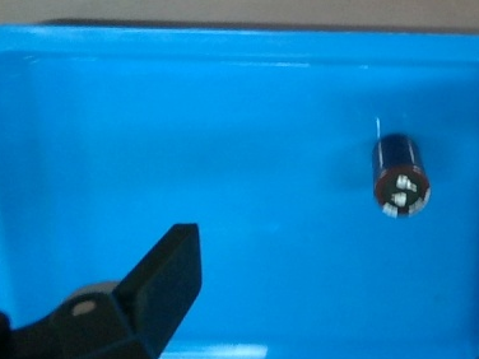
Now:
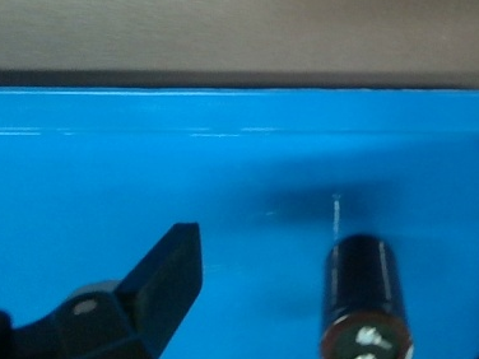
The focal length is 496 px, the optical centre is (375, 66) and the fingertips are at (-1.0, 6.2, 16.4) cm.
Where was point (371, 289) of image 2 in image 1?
[404, 159]
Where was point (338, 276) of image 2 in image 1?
[382, 155]
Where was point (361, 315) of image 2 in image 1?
[399, 169]
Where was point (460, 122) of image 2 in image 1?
[459, 55]
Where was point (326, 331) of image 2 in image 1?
[378, 179]
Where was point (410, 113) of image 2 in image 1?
[426, 49]
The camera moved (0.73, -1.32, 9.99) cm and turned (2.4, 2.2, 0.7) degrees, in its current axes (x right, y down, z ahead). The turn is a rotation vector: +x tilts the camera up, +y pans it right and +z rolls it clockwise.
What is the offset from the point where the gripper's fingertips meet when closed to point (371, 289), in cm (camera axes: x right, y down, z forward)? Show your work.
In image 1: (404, 159)
Lens distortion: small
Without the rotation = (404, 159) rotated by (-2.4, -2.2, -0.7) degrees = (386, 180)
Disparity in y = 180 − 289 = -109 px
Pixels from centre = 180 − 66 = 114 px
Depth = (focal length × move down − pixels from centre × move ahead) / disparity = (496 × (-1.32) − 114 × 9.99) / (-109) = (-654.72 − 1138.86) / (-109) = -1793.58 / (-109) = 16.5 cm
Right of the camera = (x − centre x) × depth / focal length = (371 − 375) × 16.5 / 496 = -0.1 cm
Down from the camera = (y − centre y) × depth / focal length = (289 − 66) × 16.5 / 496 = 7.4 cm
Offset = (right, down, depth) − fingertips = (-0.1, 7.4, 16.5) − (-1.0, 6.2, 16.4) = (0.9, 1.2, 0.1) cm
Is that point where the fingertips would close? maybe
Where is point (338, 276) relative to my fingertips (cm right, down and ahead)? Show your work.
In image 1: (382, 155)
Lens distortion: small
Without the rotation = (382, 155) rotated by (-2.4, -2.2, -0.7) degrees = (364, 177)
Disparity in y = 177 − 276 = -99 px
Pixels from centre = 177 − 66 = 111 px
Depth = (focal length × move down − pixels from centre × move ahead) / disparity = (496 × (-1.32) − 111 × 9.99) / (-99) = (-654.72 − 1108.89) / (-99) = -1763.61 / (-99) = 17.8 cm
Right of the camera = (x − centre x) × depth / focal length = (338 − 375) × 17.8 / 496 = -1.3 cm
Down from the camera = (y − centre y) × depth / focal length = (276 − 66) × 17.8 / 496 = 7.5 cm
Offset = (right, down, depth) − fingertips = (-1.3, 7.5, 17.8) − (-1.0, 6.2, 16.4) = (-0.3, 1.3, 1.4) cm
Is that point where the fingertips would close? maybe
